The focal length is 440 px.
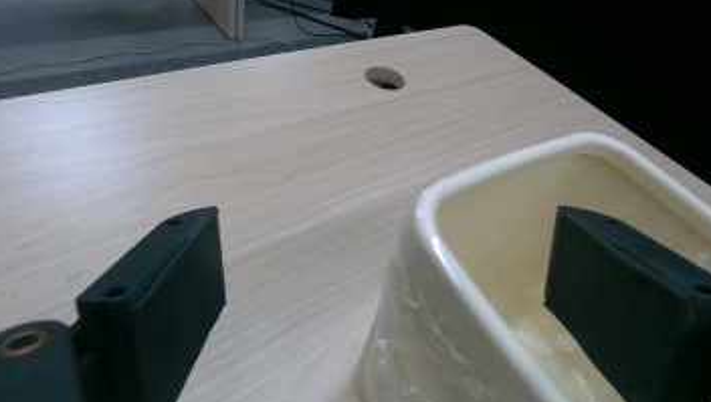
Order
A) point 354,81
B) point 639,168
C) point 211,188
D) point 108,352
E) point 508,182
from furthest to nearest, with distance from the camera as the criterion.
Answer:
1. point 354,81
2. point 211,188
3. point 639,168
4. point 508,182
5. point 108,352

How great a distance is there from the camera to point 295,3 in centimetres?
198.7

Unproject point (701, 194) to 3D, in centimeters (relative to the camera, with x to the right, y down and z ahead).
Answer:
(39.1, -0.7, 49.2)

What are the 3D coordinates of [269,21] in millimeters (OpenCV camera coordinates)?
(-362, -759, 1846)

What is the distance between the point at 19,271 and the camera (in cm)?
27.2

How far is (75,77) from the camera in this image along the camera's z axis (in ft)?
4.602

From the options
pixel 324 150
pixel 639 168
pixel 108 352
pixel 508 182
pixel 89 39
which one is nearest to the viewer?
pixel 108 352

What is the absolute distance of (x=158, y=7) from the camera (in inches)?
71.48

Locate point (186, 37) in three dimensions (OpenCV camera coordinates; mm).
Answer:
(-654, -635, 1692)

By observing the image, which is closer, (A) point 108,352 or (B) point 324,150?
(A) point 108,352

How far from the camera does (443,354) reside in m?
0.159

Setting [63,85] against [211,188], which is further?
[63,85]

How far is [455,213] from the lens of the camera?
189mm

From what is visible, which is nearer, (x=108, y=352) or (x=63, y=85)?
(x=108, y=352)

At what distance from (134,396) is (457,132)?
449 millimetres

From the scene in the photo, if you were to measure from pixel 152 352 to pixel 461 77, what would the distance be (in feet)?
1.826

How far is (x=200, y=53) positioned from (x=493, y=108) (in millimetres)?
1411

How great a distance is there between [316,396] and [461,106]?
0.374 meters

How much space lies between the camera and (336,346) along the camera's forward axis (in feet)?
0.931

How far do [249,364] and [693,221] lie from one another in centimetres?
25.4

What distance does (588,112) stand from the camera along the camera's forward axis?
1.888ft

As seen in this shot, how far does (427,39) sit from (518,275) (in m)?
0.430

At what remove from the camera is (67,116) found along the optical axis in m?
0.373
